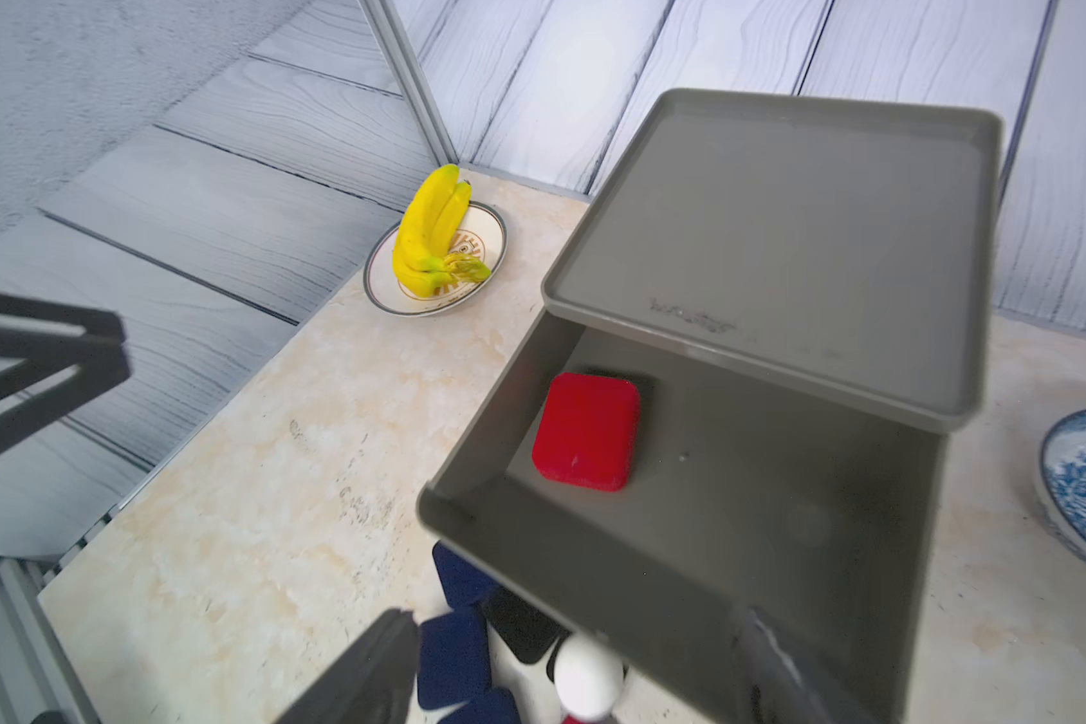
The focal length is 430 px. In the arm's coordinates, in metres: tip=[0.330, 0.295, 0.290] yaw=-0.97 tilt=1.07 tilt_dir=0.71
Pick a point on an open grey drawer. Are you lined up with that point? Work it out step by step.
Open grey drawer: at (632, 579)
Going straight down, the gripper lands at: (642, 661)
Gap right in the image ≈ 0.005 m (as if seen from straight overhead; perspective puts the point's pixel left of the landing spot)
Gap up in the image ≈ 0.027 m
Image right, in the arm's axes = (cos(yaw), sin(yaw)) = (cos(-0.97), sin(-0.97)) = (0.565, -0.825)
Image up, in the arm's axes = (-sin(yaw), cos(yaw)) = (0.825, 0.565)
Move = gap right × image right + gap up × image up = 0.005 × (0.565, -0.825) + 0.027 × (0.825, 0.565) = (0.025, 0.011) m
Goal = tip + move = (0.330, 0.295) + (0.025, 0.011) = (0.355, 0.306) m
Distance to move = √(0.025² + 0.011²) = 0.027 m
Lined up (within 0.02 m)? 0.027 ≥ 0.02, so no
